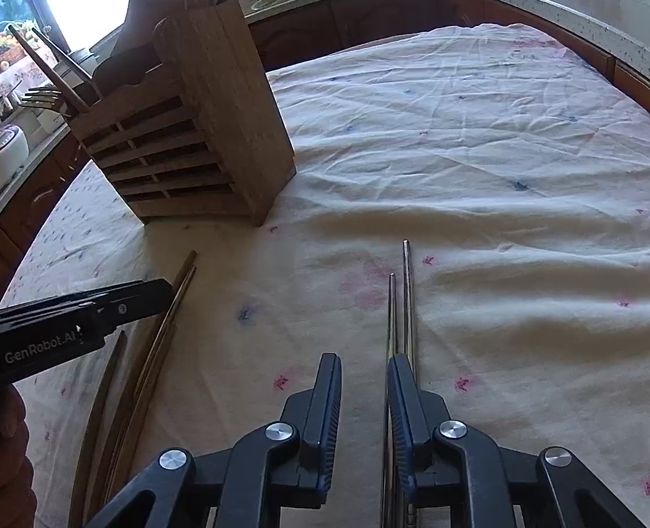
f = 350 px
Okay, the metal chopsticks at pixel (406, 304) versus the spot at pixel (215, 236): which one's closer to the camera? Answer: That would be the metal chopsticks at pixel (406, 304).
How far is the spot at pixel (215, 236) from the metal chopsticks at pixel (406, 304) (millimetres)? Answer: roughly 138 millimetres
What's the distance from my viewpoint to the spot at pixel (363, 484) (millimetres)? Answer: 105 millimetres from the camera.
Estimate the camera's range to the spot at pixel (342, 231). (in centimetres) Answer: Approximately 19 centimetres.
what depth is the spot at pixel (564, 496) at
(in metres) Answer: 0.04 metres.
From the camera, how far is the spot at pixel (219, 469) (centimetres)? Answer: I'd estimate 7 centimetres.
